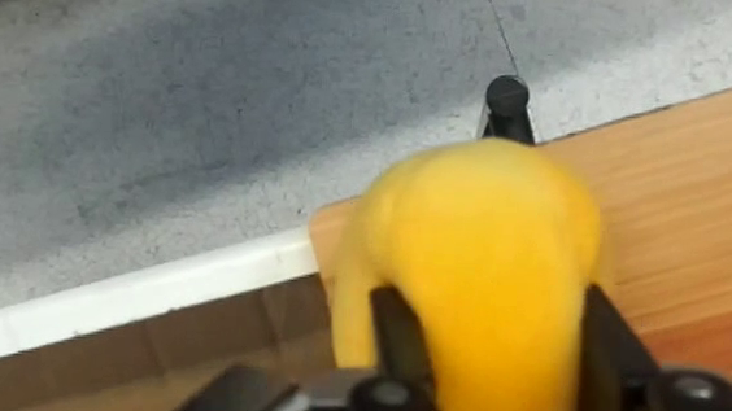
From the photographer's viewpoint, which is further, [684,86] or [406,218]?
[684,86]

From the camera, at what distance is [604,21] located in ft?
2.421

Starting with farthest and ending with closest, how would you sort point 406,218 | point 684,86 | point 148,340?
point 684,86 → point 148,340 → point 406,218

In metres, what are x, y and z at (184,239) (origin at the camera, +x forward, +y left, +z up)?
(0.782, 0.150, -0.028)

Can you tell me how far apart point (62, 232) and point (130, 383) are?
0.517m

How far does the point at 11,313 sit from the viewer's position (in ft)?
0.781

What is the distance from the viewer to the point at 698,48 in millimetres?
729

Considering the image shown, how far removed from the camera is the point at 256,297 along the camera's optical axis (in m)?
0.306

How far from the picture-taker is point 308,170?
769 millimetres

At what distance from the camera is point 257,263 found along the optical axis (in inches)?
9.07

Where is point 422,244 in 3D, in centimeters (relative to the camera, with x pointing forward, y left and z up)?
(15.8, -0.9, -0.7)

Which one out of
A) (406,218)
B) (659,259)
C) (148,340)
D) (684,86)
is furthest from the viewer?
(684,86)

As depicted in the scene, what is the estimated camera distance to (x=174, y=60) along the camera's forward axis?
0.782 m

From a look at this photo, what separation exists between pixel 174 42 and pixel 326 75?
0.129 meters

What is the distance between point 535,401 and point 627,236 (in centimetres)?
8.5

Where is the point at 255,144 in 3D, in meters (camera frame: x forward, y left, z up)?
(0.775, 0.090, 0.049)

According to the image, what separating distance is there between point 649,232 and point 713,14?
58.0 centimetres

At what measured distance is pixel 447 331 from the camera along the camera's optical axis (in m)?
0.151

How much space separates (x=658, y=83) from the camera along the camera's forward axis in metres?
0.733

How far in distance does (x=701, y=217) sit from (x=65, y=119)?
2.222 ft

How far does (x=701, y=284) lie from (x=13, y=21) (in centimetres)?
72.0
